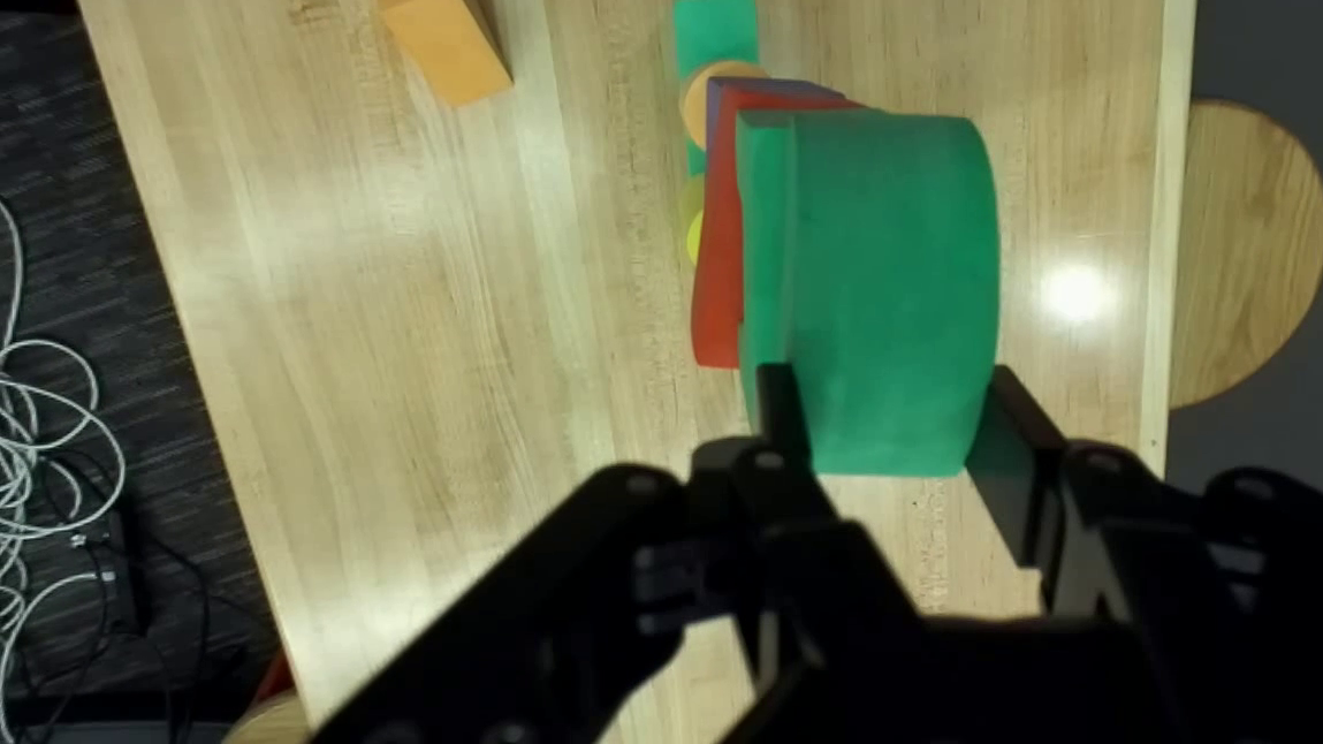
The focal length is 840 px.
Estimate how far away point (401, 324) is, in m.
0.508
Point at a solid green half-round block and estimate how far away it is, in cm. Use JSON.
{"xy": [861, 181], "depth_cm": 16.3}
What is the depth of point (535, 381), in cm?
52.7
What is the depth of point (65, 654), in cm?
152.6
